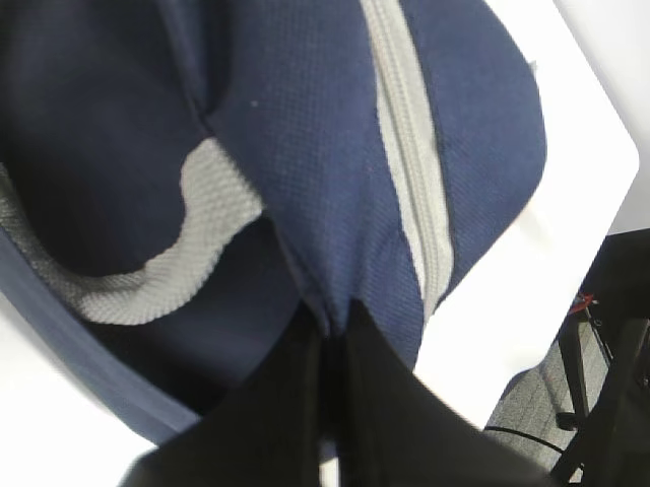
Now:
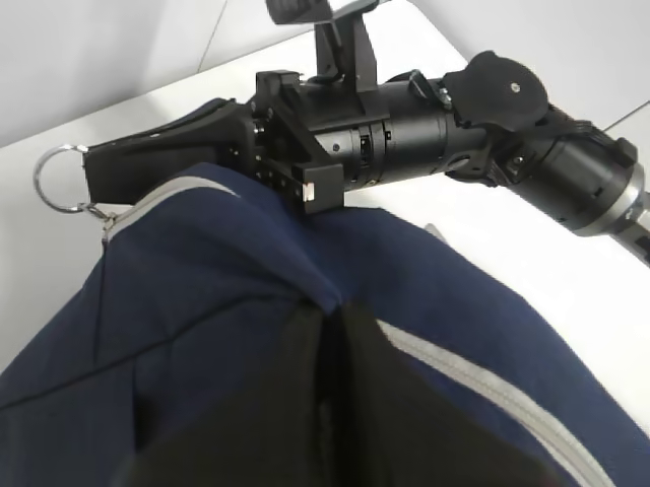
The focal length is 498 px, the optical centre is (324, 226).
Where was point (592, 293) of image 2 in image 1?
[553, 122]
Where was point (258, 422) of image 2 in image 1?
on the gripper
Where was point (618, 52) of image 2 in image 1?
out of view
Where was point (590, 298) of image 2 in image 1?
[550, 126]
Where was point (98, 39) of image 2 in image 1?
out of view
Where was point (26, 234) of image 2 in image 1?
out of view
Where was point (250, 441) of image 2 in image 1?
on the gripper
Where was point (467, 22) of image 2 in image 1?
out of view
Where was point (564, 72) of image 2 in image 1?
out of view
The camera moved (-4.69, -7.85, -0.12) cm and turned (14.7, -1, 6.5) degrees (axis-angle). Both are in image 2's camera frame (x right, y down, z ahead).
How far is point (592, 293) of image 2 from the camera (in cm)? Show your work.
Match in image 1: (553, 122)
Lens distortion: small
Without the rotation = (553, 122) rotated by (-14.7, 1, -6.5) degrees = (552, 226)
Disparity in y = 226 - 293 = -67 px
Pixels from centre = 226 - 226 = 0 px
Depth = (focal length × move down - pixels from centre × move ahead) / disparity = (498 × (-7.85) - 0 × (-0.12)) / (-67) = (-3909.3 - 0) / (-67) = -3909.3 / (-67) = 58.3 cm
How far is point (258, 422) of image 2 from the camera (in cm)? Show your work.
Match in image 1: it moves with the camera, so can't triangulate
Depth ≈ 6.7 cm
